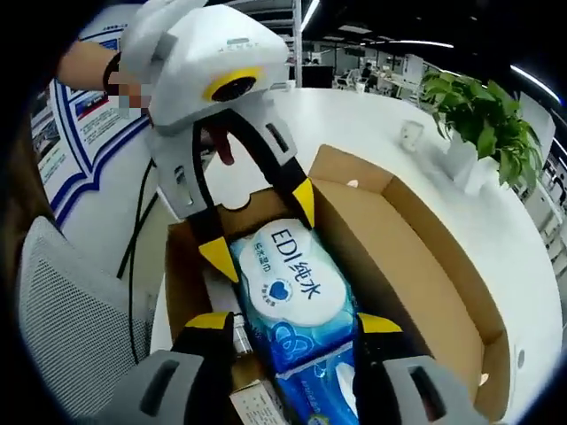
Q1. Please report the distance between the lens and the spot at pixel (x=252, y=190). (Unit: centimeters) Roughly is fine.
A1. 31 cm

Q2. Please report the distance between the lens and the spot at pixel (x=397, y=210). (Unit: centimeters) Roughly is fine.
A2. 25 cm

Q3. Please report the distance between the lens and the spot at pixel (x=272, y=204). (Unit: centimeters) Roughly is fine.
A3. 19 cm

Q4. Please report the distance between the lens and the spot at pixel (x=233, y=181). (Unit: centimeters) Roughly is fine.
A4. 34 cm

